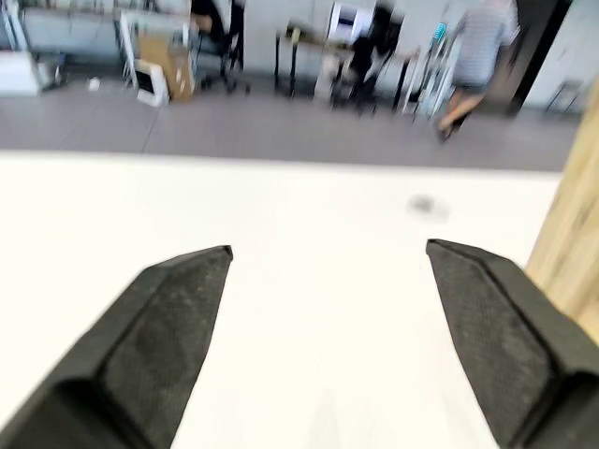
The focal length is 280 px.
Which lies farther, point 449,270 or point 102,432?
point 449,270

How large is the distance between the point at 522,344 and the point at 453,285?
0.028 metres

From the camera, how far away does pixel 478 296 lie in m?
0.068

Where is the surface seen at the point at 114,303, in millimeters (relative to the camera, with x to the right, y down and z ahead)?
(-42, 14, 60)

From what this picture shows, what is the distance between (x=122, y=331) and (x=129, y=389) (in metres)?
0.011

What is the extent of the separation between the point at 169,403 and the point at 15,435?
0.029 meters

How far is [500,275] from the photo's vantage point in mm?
64

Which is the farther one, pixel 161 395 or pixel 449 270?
pixel 449 270

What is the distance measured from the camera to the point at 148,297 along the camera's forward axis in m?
0.060

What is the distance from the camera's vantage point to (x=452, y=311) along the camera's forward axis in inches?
3.30

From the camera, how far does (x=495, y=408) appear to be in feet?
0.207

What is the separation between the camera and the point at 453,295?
3.24 inches

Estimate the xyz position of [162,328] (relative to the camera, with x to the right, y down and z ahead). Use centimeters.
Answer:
(-3.2, 1.9, 6.2)

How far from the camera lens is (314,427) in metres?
0.194

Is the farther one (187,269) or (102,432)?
(187,269)

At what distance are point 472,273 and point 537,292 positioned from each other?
0.014 metres

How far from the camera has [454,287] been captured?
3.20 inches

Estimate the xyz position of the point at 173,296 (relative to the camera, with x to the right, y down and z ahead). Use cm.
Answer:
(-3.2, 1.3, 6.7)

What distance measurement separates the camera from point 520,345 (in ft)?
0.183
